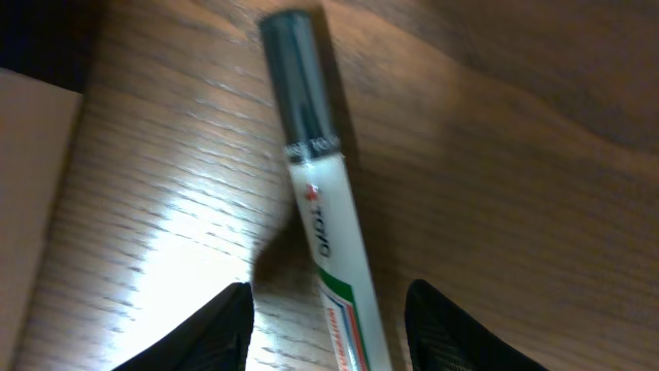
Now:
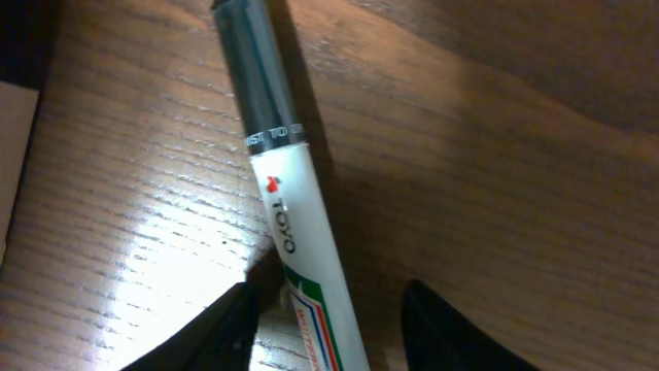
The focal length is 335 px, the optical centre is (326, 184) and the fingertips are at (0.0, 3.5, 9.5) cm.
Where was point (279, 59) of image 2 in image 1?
[321, 75]
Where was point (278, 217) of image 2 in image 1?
[315, 224]
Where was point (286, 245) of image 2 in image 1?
[322, 249]
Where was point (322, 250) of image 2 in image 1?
[354, 255]
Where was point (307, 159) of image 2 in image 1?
[343, 171]
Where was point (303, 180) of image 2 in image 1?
[339, 191]
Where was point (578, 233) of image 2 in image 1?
[581, 241]
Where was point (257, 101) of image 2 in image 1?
[299, 113]
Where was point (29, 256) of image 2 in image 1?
[66, 251]
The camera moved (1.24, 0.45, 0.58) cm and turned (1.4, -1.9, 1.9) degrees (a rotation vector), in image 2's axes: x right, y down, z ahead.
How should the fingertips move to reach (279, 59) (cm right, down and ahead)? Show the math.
Match in image 1: (321, 75)
Lens distortion: small
With the camera's turn undone = (321, 75) rotated by (-1.4, 1.9, -1.9) degrees = (329, 84)
Shift in x = 329 - 279 = 50 px
Pixels from centre = 329 - 326 = 3 px
Depth = (focal length · move right - pixels from centre · move ahead) / shift = (335 · 1.24 - 3 · 0.58) / 50 = (415.4 - 1.74) / 50 = 413.66 / 50 = 8.3 cm
Right of the camera = (x - centre x) · depth / focal length = (279 - 326) · 8.3 / 335 = -1.2 cm
Down from the camera = (y - centre y) · depth / focal length = (59 - 184) · 8.3 / 335 = -3.1 cm
Offset = (right, down, depth) - fingertips = (-1.2, -3.1, 8.3) - (0.0, 3.5, 9.5) = (-1.2, -6.6, -1.2) cm
Between the fingers? no
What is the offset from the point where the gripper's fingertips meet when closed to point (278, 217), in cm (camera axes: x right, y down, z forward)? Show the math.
Match in image 1: (315, 224)
Lens distortion: small
With the camera's turn undone = (315, 224) rotated by (-1.4, 1.9, -1.9) degrees = (328, 232)
Shift in x = 328 - 278 = 50 px
Pixels from centre = 328 - 326 = 2 px
Depth = (focal length · move right - pixels from centre · move ahead) / shift = (335 · 1.24 - 2 · 0.58) / 50 = (415.4 - 1.16) / 50 = 414.24 / 50 = 8.3 cm
Right of the camera = (x - centre x) · depth / focal length = (278 - 326) · 8.3 / 335 = -1.2 cm
Down from the camera = (y - centre y) · depth / focal length = (217 - 184) · 8.3 / 335 = 0.8 cm
Offset = (right, down, depth) - fingertips = (-1.2, 0.8, 8.3) - (0.0, 3.5, 9.5) = (-1.2, -2.7, -1.2) cm
Between the fingers? no
